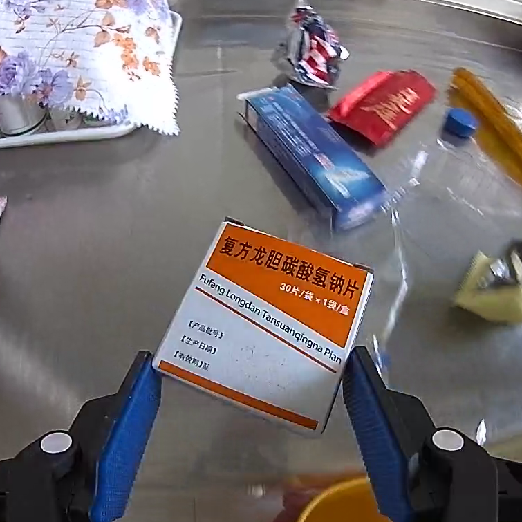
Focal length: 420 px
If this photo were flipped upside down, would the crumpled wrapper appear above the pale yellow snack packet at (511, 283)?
no
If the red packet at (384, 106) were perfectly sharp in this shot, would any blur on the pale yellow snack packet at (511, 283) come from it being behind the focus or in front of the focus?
in front of the focus
